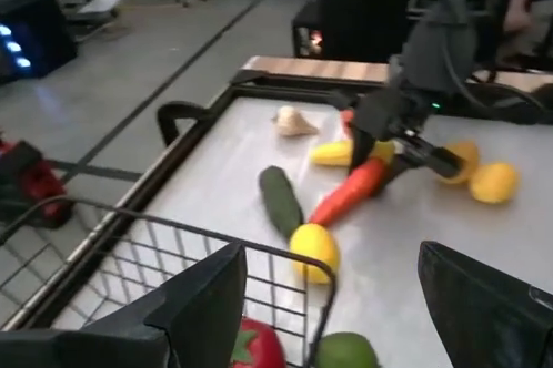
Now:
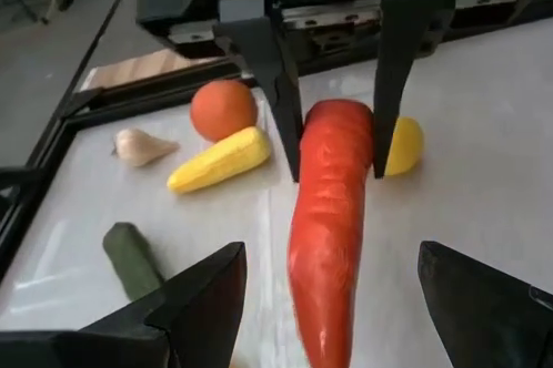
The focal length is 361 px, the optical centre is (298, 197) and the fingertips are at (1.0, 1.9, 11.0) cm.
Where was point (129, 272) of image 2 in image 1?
[275, 200]
